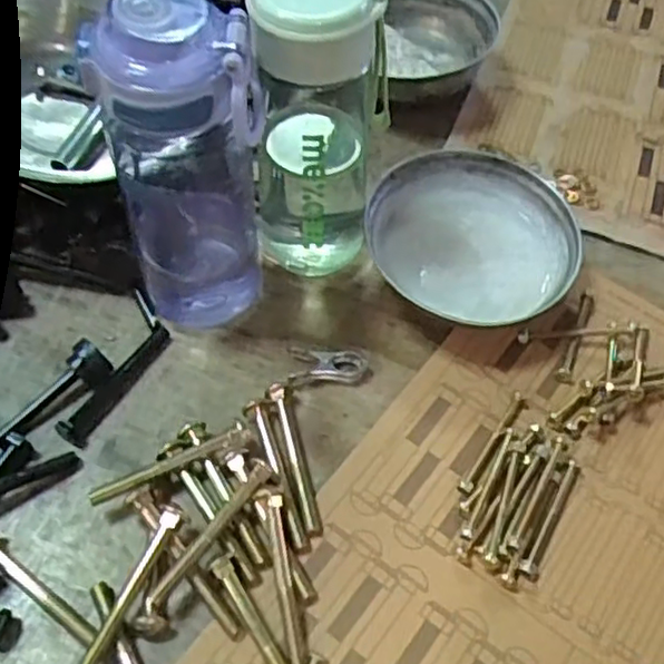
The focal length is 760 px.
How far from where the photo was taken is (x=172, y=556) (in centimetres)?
42.0

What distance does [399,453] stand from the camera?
0.47 metres

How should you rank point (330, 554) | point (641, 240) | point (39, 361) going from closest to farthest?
point (330, 554) → point (39, 361) → point (641, 240)

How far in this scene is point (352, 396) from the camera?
0.49 meters

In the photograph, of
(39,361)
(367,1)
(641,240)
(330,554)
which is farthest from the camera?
(641,240)

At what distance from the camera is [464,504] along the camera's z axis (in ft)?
1.45

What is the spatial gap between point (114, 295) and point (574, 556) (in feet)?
1.13

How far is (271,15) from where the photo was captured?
38.4 cm

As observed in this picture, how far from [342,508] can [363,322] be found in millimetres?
134

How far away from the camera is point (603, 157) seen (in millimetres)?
608

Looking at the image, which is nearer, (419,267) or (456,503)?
(456,503)

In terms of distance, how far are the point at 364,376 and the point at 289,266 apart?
0.332 feet

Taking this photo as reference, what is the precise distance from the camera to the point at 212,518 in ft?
1.43

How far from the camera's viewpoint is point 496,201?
0.55 metres

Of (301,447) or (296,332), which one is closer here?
(301,447)

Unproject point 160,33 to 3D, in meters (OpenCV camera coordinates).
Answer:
(-0.081, -0.141, 0.360)

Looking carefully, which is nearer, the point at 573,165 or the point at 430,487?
the point at 430,487

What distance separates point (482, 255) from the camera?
531 mm

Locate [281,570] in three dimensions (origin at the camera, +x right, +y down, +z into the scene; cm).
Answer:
(-2.7, 13.0, 41.8)

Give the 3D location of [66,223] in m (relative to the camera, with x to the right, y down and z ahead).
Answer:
(-0.189, -0.077, 0.547)

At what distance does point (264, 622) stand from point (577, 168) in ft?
1.36

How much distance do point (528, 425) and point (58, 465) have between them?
0.29 m

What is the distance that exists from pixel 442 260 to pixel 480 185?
0.249 ft
